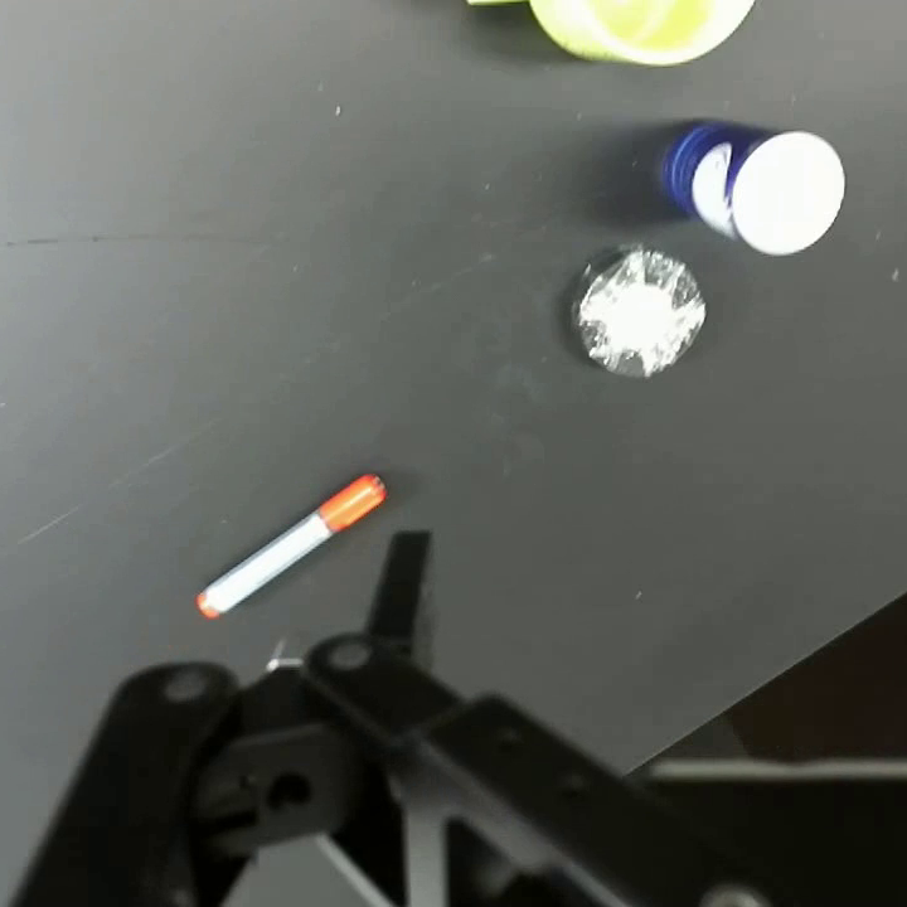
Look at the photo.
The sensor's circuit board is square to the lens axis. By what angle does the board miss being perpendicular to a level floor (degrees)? 65
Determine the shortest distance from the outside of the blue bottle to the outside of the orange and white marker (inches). 8.9
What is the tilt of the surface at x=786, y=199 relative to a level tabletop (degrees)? 4
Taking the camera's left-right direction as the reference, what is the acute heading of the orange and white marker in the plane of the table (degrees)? 36
